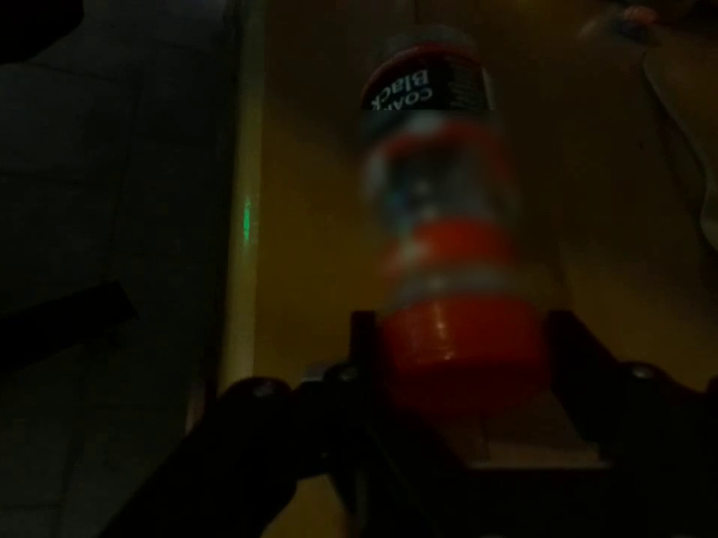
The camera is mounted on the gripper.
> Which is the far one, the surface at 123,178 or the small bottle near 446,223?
The surface at 123,178, it's more distant.
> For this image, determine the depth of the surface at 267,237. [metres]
Somewhere near 0.199 m.
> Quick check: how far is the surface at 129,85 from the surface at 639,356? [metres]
~1.247 m
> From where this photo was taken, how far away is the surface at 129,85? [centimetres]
122.3 cm, roughly.
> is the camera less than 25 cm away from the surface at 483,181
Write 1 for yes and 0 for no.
1
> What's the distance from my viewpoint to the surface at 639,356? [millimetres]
Approximately 247 mm.
